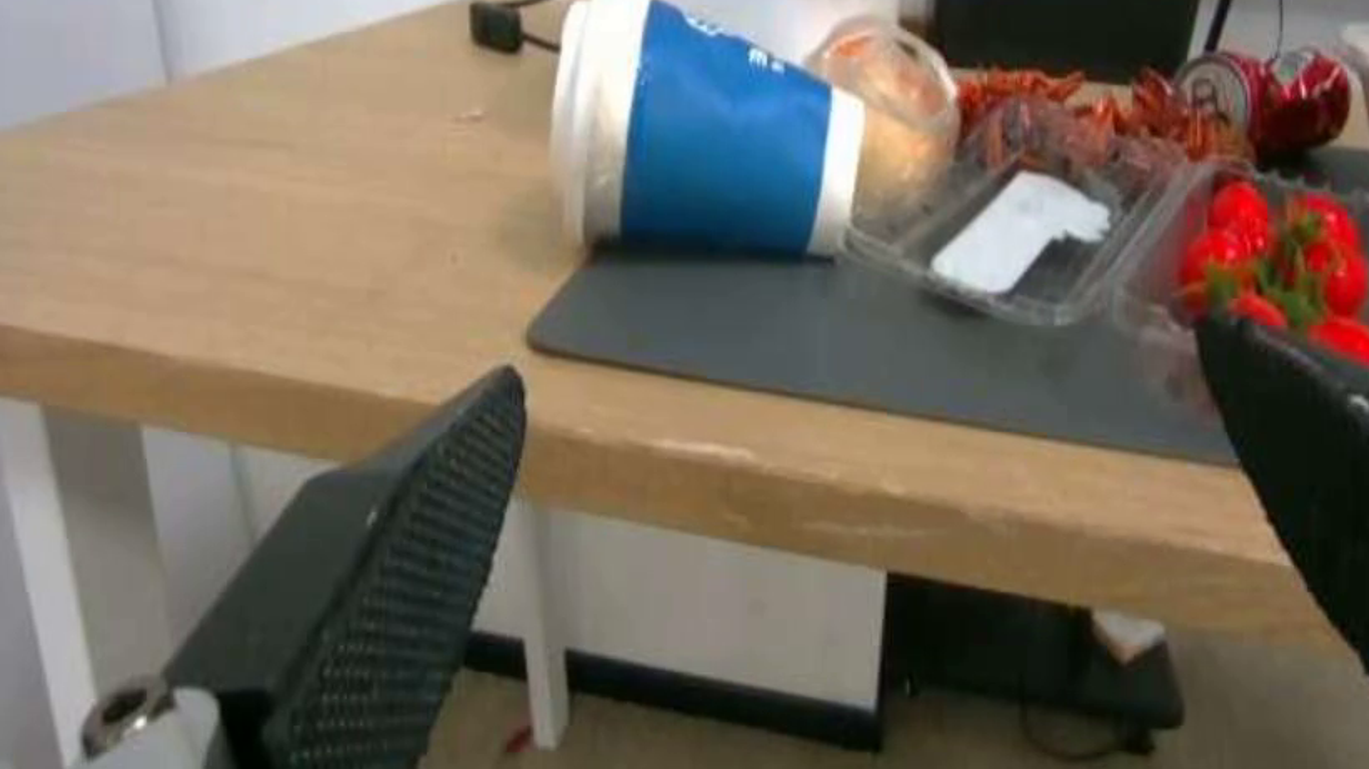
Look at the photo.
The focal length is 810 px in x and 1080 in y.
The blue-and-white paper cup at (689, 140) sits 30.8 centimeters from the camera.
